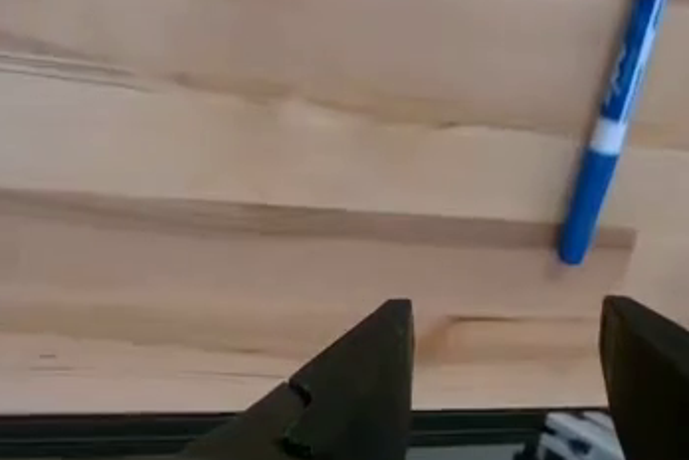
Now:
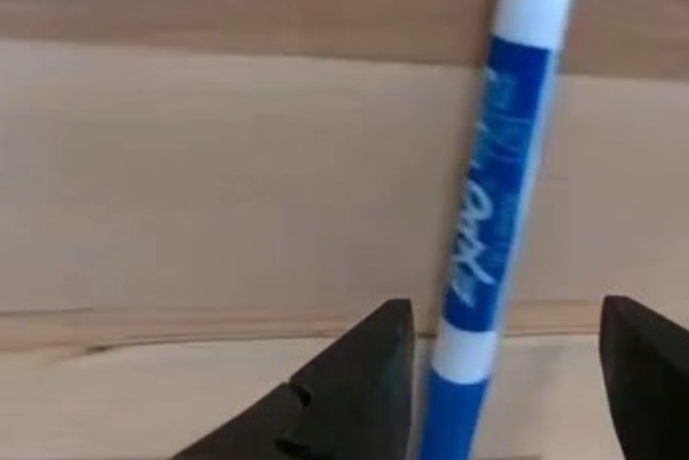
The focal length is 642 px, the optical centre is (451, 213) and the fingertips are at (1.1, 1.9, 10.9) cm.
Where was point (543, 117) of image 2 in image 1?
[655, 15]
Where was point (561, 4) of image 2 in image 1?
out of view
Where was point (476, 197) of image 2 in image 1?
[629, 51]
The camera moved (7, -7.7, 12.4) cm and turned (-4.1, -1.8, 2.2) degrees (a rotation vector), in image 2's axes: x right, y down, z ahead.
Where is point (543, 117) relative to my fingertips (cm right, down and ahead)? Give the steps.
Match in image 1: (655, 15)
Lens distortion: small
Without the rotation = (655, 15) rotated by (4.1, 1.8, -2.2) degrees = (674, -47)
Shift in y = -47 - 117 = -164 px
Pixels from centre = -47 - 213 = -260 px
Depth = (focal length × move down - pixels from centre × move ahead) / shift = (642 × (-7.7) - (-260) × 12.4) / (-164) = (-4943.4 - (-3224)) / (-164) = -1719.4 / (-164) = 10.5 cm
Right of the camera = (x - centre x) × depth / focal length = (543 - 451) × 10.5 / 642 = 1.5 cm
Down from the camera = (y - centre y) × depth / focal length = (117 - 213) × 10.5 / 642 = -1.6 cm
Offset = (right, down, depth) - fingertips = (1.5, -1.6, 10.5) - (1.1, 1.9, 10.9) = (0.4, -3.5, -0.4) cm
Between the fingers? no
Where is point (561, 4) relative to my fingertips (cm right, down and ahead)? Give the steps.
Match in image 1: out of view, so can't triangulate
Depth by eye ≈ 9.9 cm
Right of the camera = (x - centre x) × depth / focal length = (561 - 451) × 9.9 / 642 = 1.7 cm
Down from the camera = (y - centre y) × depth / focal length = (4 - 213) × 9.9 / 642 = -3.2 cm
Offset = (right, down, depth) - fingertips = (1.7, -3.2, 9.9) - (1.1, 1.9, 10.9) = (0.6, -5.1, -1.0) cm
Between the fingers? no
